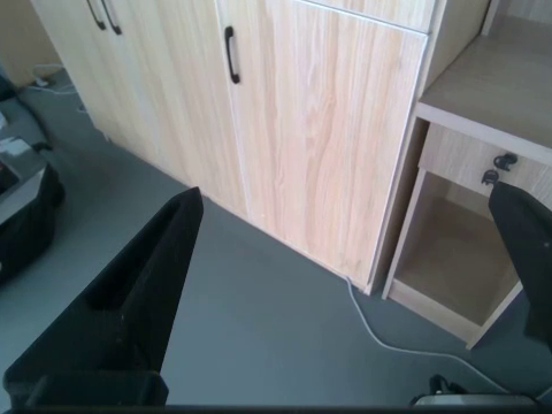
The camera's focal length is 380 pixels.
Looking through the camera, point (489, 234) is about 1.051 m away.
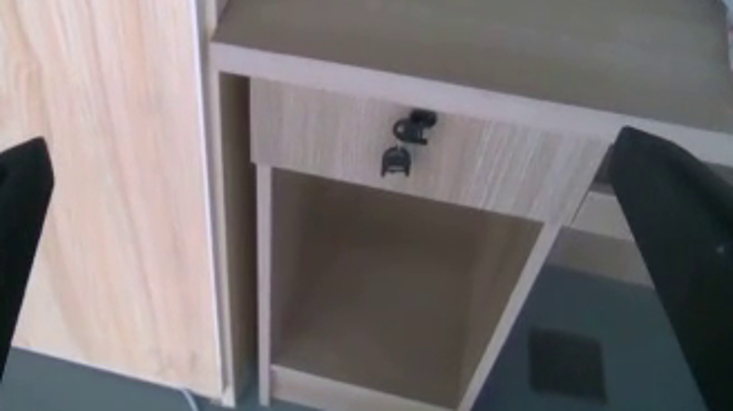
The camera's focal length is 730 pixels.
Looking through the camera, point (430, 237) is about 1.120 m away.
